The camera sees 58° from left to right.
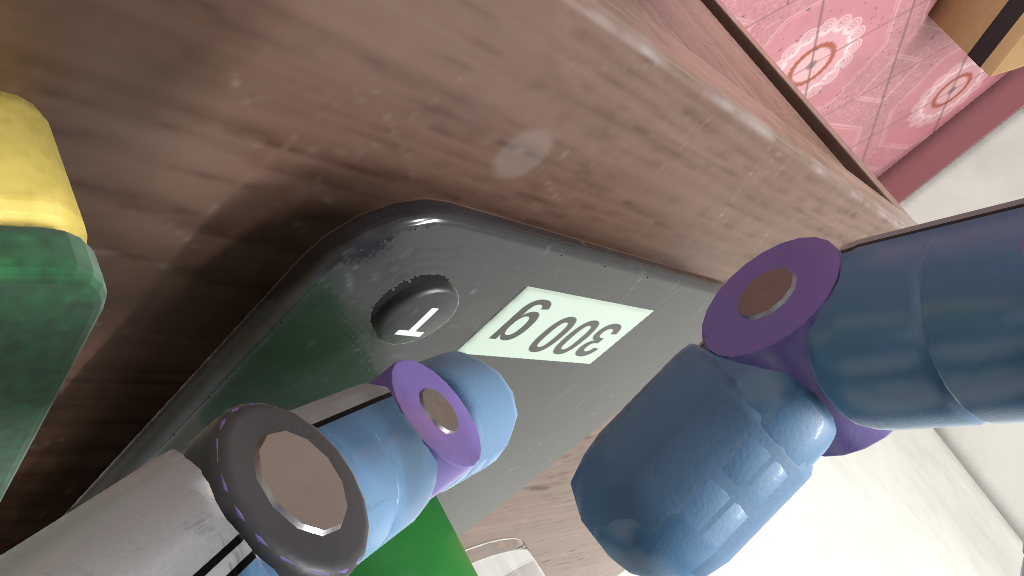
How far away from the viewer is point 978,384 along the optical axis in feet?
0.295

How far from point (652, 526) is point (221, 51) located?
0.088 m

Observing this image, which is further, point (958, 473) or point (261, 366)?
point (958, 473)

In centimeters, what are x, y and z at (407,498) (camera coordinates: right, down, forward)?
(-1.4, 2.8, 12.1)

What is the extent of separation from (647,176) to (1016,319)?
0.142 meters

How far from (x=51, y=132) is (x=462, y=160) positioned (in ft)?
0.257

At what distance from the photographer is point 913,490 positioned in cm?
191.5

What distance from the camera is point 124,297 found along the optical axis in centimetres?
16.5

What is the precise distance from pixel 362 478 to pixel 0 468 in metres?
0.058

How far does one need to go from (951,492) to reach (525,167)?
2272mm

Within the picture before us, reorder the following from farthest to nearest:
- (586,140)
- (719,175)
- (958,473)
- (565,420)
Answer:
(958,473)
(565,420)
(719,175)
(586,140)

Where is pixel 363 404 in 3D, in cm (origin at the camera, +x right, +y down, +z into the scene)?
(-2.0, 1.6, 12.3)

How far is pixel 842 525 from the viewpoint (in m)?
1.452

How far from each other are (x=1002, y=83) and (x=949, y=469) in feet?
3.458

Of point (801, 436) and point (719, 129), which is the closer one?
point (801, 436)

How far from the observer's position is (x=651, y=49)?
183mm

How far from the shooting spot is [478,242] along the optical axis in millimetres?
172

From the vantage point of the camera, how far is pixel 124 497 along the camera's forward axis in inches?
3.30

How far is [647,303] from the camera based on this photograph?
240mm

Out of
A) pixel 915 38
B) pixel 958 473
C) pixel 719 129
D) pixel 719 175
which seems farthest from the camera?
pixel 958 473

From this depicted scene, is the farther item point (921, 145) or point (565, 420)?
point (921, 145)

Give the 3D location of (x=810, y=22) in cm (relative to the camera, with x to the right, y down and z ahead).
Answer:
(58.2, -51.7, 179.2)

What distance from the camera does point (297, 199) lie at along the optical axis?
0.166 m
